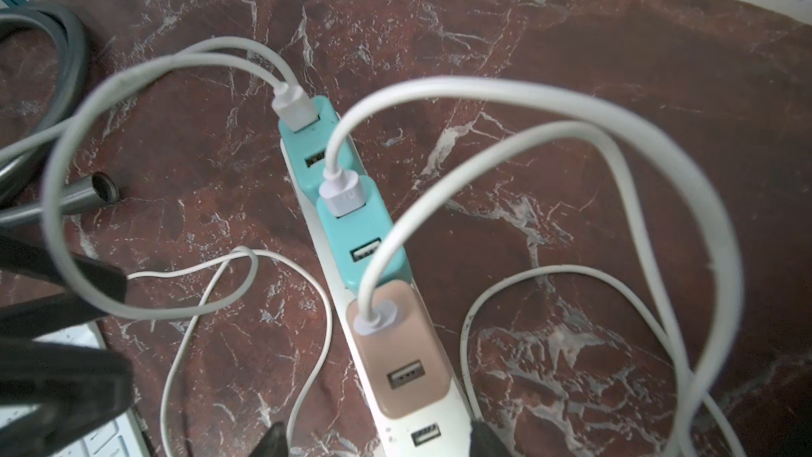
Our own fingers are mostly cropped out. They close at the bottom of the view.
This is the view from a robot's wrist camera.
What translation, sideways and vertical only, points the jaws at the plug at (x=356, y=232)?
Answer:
To line the gripper up with the plug at (x=356, y=232), it should move 0.009 m to the left and 0.036 m up.
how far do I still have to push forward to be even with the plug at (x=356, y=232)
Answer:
The fingertips would draw even with the plug at (x=356, y=232) after a forward move of 0.054 m.
